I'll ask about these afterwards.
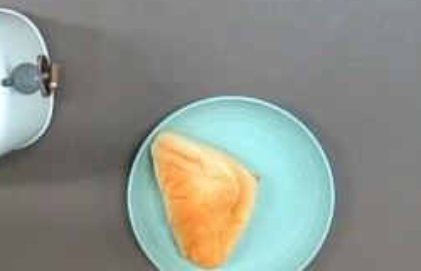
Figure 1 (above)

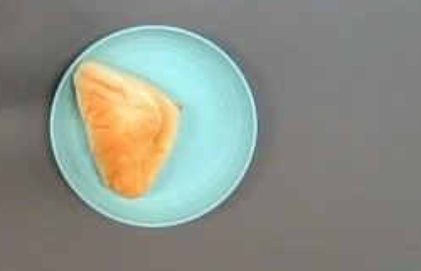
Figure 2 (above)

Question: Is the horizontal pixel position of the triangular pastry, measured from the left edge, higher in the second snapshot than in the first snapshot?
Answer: no

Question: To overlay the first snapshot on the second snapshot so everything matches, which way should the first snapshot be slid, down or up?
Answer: up

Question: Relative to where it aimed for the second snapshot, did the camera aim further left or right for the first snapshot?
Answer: left

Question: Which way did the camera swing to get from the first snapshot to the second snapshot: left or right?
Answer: right

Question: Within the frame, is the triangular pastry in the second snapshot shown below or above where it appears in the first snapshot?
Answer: above

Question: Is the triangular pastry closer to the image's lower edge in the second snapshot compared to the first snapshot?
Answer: no

